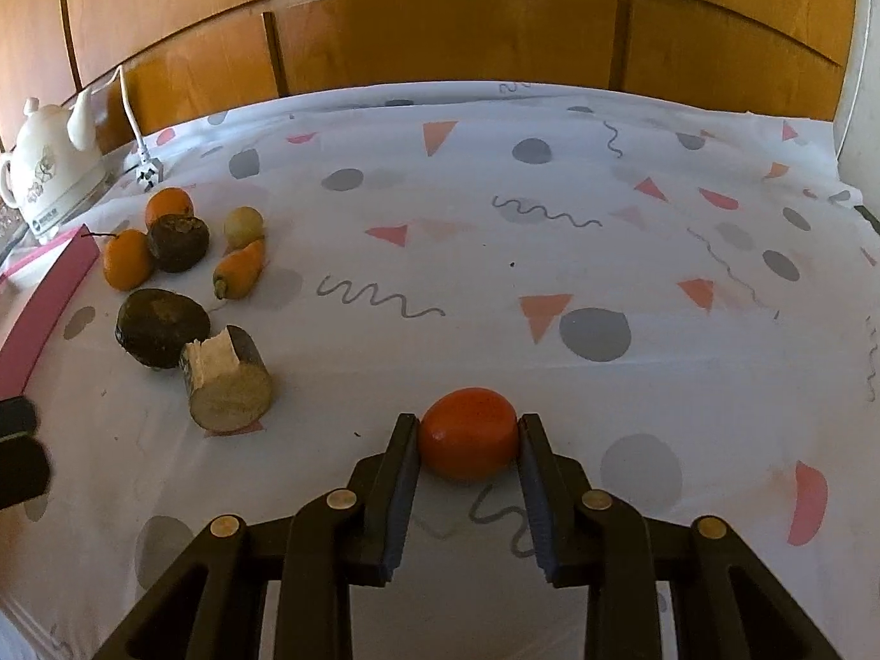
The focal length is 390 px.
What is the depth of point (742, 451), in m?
0.115
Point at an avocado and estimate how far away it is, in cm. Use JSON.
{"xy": [176, 239], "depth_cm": 18.3}
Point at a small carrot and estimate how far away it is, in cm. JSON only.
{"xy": [237, 274], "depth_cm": 16.9}
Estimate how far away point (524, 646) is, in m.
0.079
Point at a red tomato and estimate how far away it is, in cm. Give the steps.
Location: (467, 432)
Opposite edges: (418, 434), (517, 434)
Apparent size = 517 - 418 = 99 px
True size ≈ 2.9 cm
Depth = focal length * true size / apparent size = 390 * 2.9 / 99 = 11.4 cm
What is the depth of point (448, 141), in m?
0.266
